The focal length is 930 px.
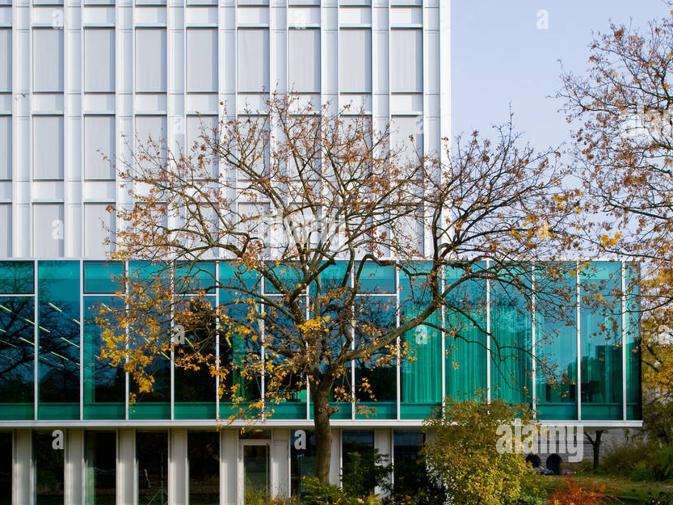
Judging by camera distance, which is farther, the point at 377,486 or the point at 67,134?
the point at 67,134

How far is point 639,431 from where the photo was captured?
130 feet

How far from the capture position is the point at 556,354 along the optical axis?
28.3 metres

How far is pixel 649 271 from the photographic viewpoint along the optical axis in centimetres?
1853

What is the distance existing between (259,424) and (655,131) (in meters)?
15.3

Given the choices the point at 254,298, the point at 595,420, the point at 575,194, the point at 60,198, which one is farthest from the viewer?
the point at 60,198

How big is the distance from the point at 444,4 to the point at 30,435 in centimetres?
2231

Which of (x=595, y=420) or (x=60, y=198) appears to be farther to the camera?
(x=60, y=198)

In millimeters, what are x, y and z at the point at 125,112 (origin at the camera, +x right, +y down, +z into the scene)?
(-8242, -5461, 36092)

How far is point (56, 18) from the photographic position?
36519 mm

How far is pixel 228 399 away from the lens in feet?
91.5

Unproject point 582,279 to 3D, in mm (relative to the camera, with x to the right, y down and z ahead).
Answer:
(7155, 780, 27282)

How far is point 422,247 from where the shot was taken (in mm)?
28612

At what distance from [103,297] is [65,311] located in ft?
4.17

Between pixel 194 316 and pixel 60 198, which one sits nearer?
pixel 194 316

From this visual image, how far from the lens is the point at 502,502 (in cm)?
1743

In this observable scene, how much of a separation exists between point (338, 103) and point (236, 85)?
4087 millimetres

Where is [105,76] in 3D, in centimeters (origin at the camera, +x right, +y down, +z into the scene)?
(-909, -693, 3634)

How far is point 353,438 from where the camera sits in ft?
94.7

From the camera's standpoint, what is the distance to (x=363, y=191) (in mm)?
18589

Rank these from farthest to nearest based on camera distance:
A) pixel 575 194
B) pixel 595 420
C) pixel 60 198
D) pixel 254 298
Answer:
1. pixel 60 198
2. pixel 595 420
3. pixel 254 298
4. pixel 575 194

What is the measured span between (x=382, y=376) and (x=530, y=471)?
10514mm

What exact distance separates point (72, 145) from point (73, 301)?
10.3 m
